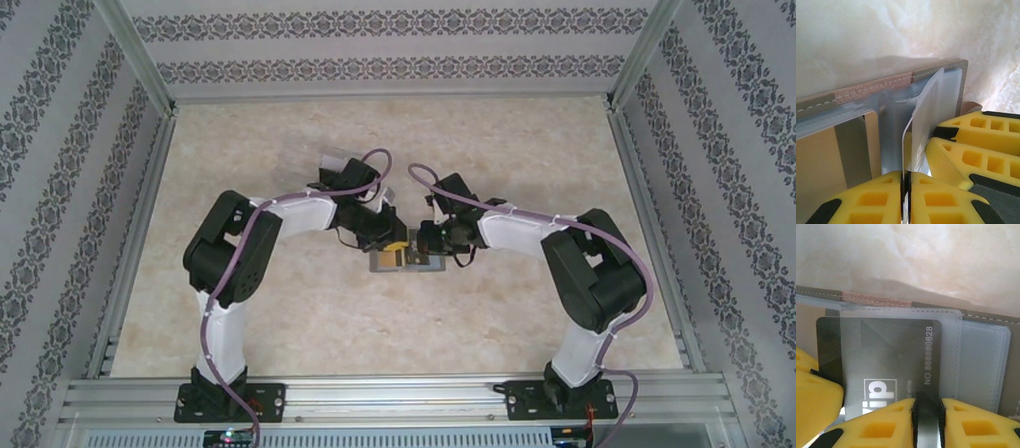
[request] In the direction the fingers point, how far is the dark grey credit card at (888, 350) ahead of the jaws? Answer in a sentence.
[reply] The forward offset of the dark grey credit card at (888, 350) from the gripper's fingertips along the tool axis is 0.4 in.
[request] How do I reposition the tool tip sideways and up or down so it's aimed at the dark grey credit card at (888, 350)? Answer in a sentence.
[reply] You point straight at the dark grey credit card at (888, 350) after moving 0.7 in to the left and 1.0 in up.
